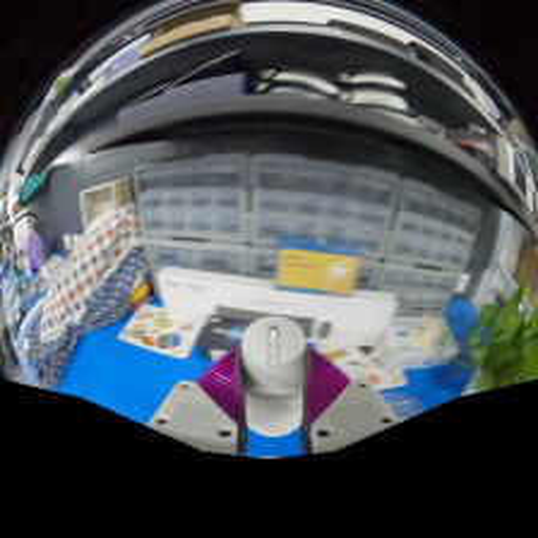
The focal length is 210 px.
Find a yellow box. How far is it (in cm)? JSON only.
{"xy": [315, 270], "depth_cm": 36.7}
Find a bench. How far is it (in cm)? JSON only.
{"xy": [109, 366], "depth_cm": 33.0}
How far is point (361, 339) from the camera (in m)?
0.434
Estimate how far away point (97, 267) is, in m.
0.401
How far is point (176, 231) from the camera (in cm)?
44.7
